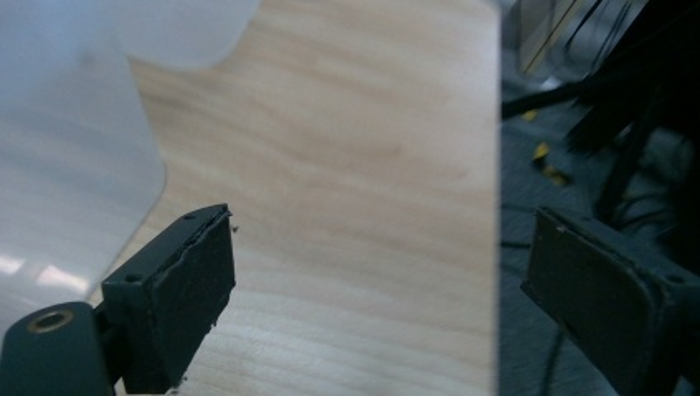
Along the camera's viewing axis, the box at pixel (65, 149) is 20 cm out.
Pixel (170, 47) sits 27 cm from the camera.
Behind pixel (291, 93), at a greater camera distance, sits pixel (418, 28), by 9 cm.
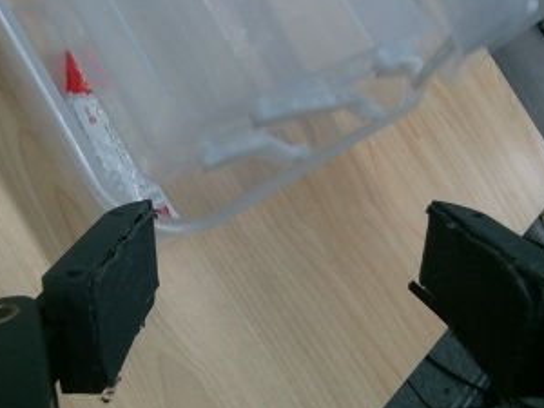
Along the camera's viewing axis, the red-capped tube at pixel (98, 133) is 21 cm out.
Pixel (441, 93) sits 40 cm from the camera.
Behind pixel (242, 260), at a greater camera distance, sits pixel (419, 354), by 5 cm.
